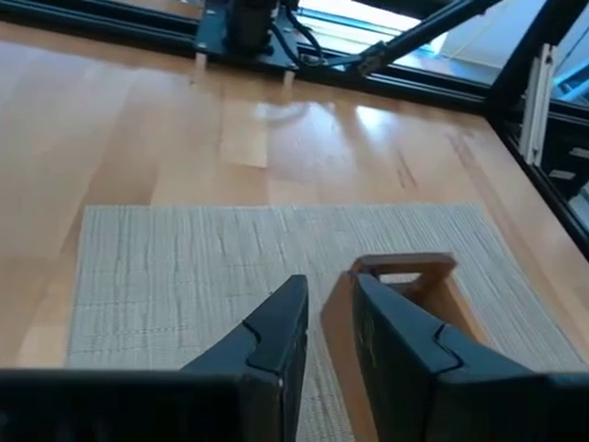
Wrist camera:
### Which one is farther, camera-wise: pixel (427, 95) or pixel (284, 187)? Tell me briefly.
Looks like pixel (427, 95).

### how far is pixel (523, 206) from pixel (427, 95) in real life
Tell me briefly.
Looks like 0.203 m.

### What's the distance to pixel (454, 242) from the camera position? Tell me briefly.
Roughly 0.367 m from the viewpoint.

